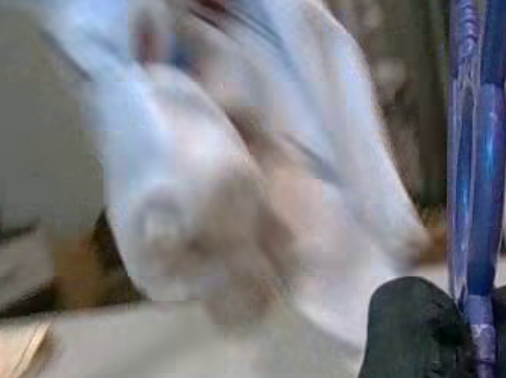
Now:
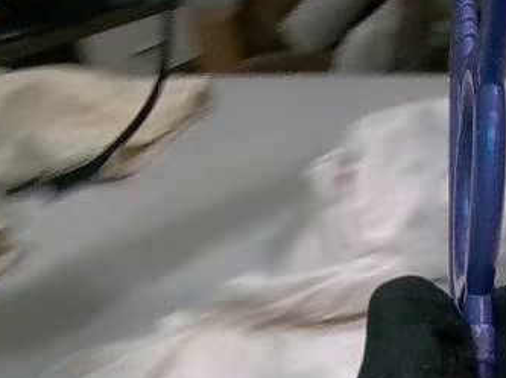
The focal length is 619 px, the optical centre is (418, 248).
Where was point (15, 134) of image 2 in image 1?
out of view
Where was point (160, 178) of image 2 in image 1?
out of view
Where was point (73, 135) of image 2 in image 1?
out of view
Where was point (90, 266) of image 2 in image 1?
out of view
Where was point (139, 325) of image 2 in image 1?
out of view
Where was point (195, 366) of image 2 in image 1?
out of view
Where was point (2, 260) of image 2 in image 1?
out of view
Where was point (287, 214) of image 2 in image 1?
out of view
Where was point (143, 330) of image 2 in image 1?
out of view
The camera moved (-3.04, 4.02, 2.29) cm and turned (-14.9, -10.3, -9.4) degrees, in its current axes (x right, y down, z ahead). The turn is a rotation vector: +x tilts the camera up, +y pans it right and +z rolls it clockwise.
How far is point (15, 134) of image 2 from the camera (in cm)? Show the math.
Match in image 1: out of view, so can't triangulate
Estimated depth: about 58.0 cm
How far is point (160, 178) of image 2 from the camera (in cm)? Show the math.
Match in image 1: out of view, so can't triangulate
Estimated depth: about 52.9 cm
